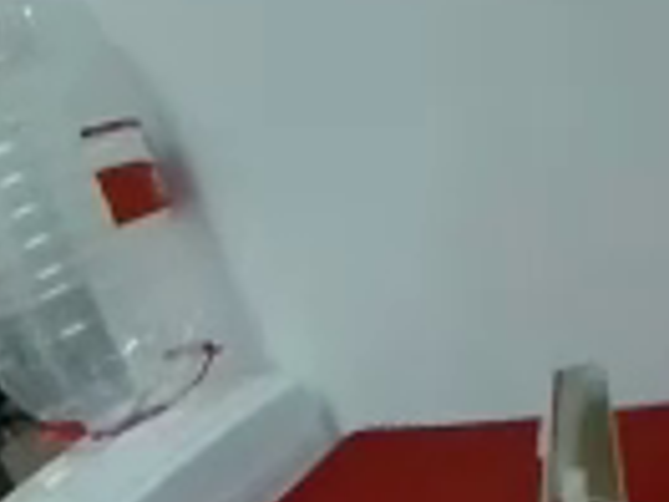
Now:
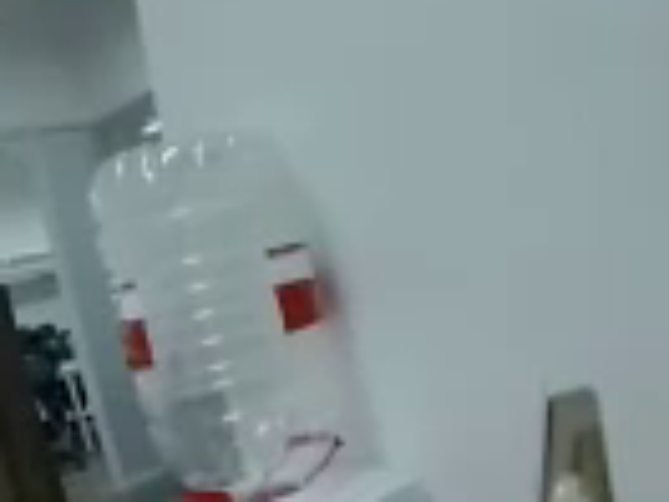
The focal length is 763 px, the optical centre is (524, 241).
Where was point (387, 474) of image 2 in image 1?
[271, 379]
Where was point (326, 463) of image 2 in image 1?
[203, 376]
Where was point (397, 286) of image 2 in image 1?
[258, 165]
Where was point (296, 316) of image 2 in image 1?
[130, 205]
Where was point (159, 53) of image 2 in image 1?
out of view
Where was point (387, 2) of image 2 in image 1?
out of view
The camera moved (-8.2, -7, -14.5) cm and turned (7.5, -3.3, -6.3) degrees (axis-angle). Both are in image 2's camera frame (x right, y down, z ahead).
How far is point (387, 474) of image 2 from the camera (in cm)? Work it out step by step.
In image 1: (271, 379)
Lens distortion: too large to triangulate
Estimated depth ≈ 98.8 cm
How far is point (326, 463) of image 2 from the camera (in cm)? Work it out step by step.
In image 1: (203, 376)
Lens distortion: too large to triangulate
Estimated depth ≈ 99.0 cm
